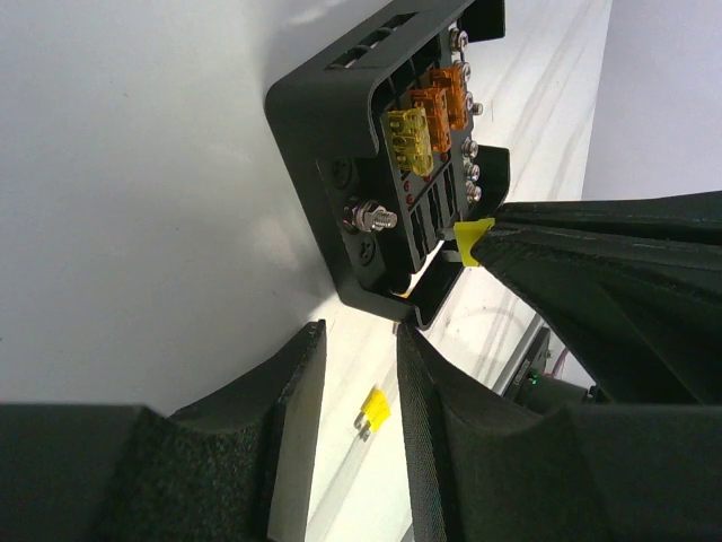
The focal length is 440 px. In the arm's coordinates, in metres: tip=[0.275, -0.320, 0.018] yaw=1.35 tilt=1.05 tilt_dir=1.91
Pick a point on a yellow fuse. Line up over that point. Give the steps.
Yellow fuse: at (410, 127)
Where the gripper would land: (321, 318)
Error right in the picture ≈ 0.005 m
Error up in the picture ≈ 0.065 m
Picture right, in the arm's axes = (cos(yaw), sin(yaw)) = (cos(1.35), sin(1.35)) = (0.219, 0.976)
Picture up, in the arm's axes = (-sin(yaw), cos(yaw)) = (-0.976, 0.219)
Move = error right × picture right + error up × picture up = 0.005 × (0.219, 0.976) + 0.065 × (-0.976, 0.219) = (-0.062, 0.019) m
New position = tip + move = (0.275, -0.320) + (-0.062, 0.019) = (0.213, -0.301) m
Distance to move = √((-0.062)² + 0.019²) = 0.065 m
Lined up to begin with (within 0.02 m)? 0.065 ≥ 0.02, so no
